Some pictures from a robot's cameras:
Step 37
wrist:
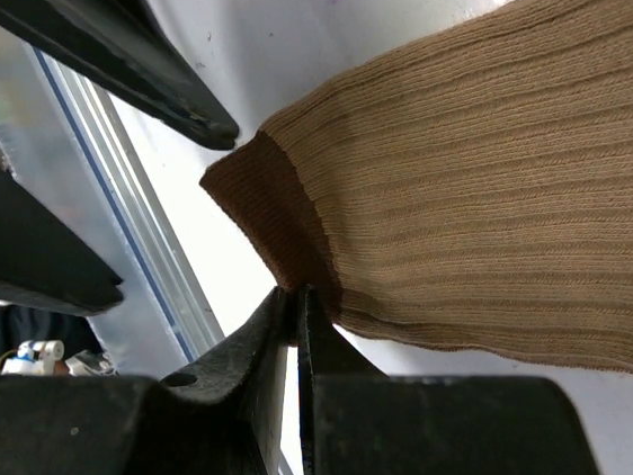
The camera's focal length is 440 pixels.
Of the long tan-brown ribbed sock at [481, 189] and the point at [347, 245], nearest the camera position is the long tan-brown ribbed sock at [481, 189].
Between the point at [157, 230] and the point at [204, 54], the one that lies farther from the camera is the point at [157, 230].
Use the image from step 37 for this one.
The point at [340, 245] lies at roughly 139 millimeters from the camera.
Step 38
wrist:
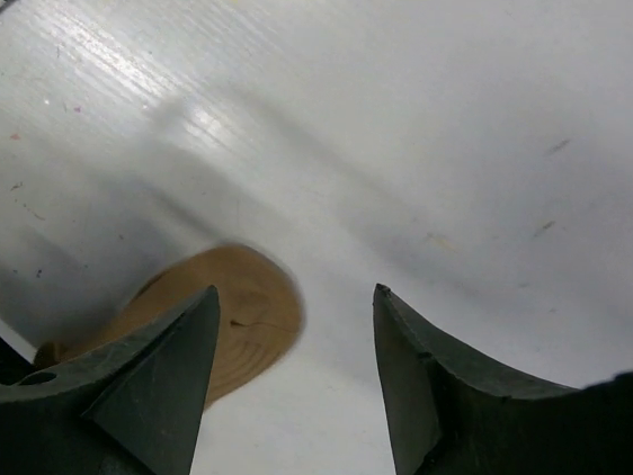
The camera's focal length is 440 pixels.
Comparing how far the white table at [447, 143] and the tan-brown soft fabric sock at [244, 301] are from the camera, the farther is the tan-brown soft fabric sock.
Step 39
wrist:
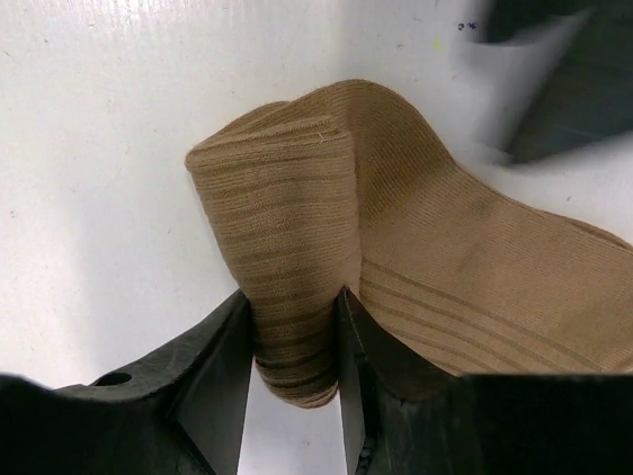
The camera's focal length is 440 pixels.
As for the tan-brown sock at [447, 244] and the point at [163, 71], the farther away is the tan-brown sock at [447, 244].
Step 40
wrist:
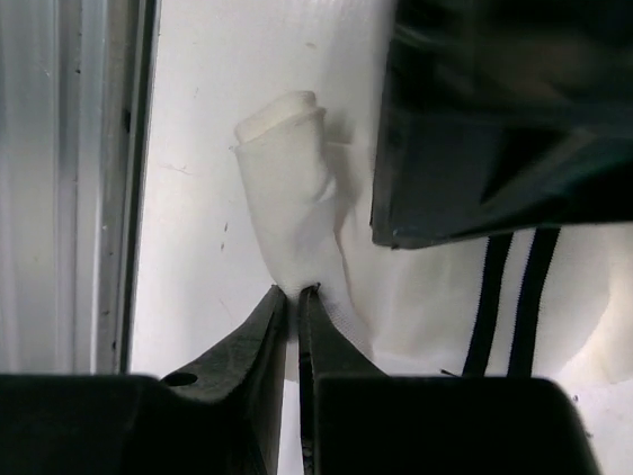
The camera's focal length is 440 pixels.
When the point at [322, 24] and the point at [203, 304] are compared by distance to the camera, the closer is the point at [322, 24].
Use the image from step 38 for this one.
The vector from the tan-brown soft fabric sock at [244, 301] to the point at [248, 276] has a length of 14 millimeters.
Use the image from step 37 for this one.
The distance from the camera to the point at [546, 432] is 31 millimeters.
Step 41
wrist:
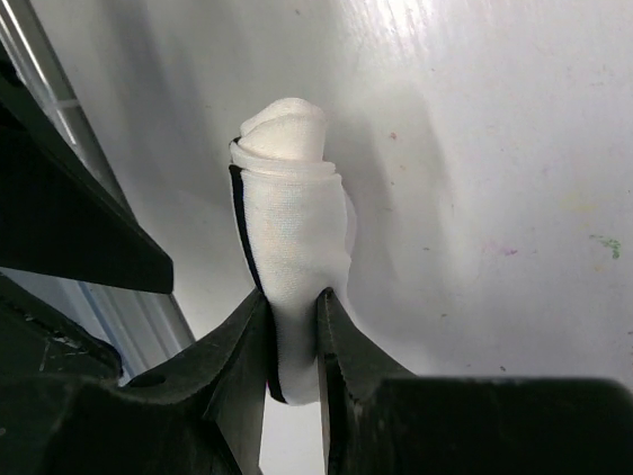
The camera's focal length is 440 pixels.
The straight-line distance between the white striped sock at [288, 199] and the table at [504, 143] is 76 millimeters.
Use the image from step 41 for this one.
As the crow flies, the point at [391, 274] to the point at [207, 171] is 97 millimeters.
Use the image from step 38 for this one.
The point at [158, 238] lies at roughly 230 millimeters from the camera.
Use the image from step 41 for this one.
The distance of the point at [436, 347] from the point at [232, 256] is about 105 millimeters.
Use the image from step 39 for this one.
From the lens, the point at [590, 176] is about 162 millimeters away.
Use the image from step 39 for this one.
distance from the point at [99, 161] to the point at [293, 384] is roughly 94 millimeters
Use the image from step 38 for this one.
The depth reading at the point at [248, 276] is 222 millimeters.
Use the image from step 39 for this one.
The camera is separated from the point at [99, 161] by 140 millimeters.
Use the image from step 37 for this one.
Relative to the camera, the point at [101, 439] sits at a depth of 33 millimeters.
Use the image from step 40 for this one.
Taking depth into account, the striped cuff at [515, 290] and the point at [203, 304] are 115 millimeters apart.
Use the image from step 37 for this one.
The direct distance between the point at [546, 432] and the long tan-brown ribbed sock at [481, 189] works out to 73 millimeters.
